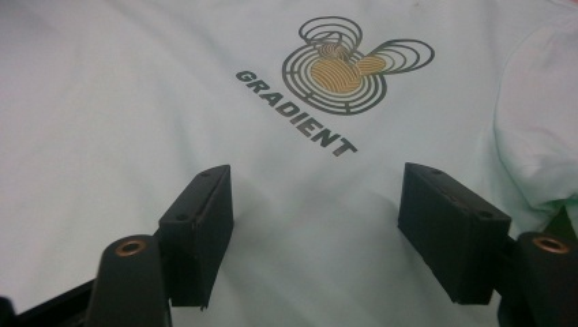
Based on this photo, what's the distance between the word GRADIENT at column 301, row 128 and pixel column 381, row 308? 7.6 cm
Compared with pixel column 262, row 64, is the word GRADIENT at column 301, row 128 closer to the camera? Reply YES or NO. YES
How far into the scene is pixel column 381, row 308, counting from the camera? 8.5 cm
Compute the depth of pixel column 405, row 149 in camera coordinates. 11.0 cm
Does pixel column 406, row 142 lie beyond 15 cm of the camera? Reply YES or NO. NO
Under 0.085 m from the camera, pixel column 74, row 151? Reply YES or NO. NO
